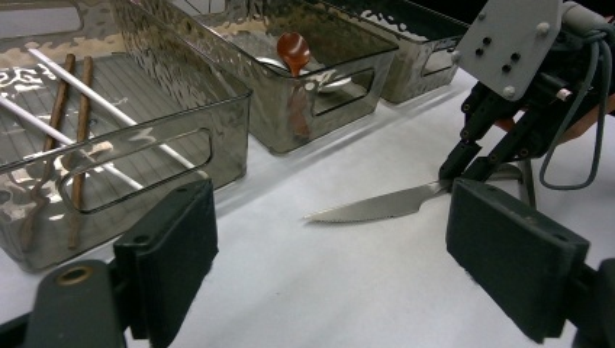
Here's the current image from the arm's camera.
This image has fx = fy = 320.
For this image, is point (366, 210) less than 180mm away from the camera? no
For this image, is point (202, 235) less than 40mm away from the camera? no
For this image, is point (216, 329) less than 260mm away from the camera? yes
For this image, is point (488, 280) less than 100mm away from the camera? yes
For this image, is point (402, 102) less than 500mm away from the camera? yes
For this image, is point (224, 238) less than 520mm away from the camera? yes
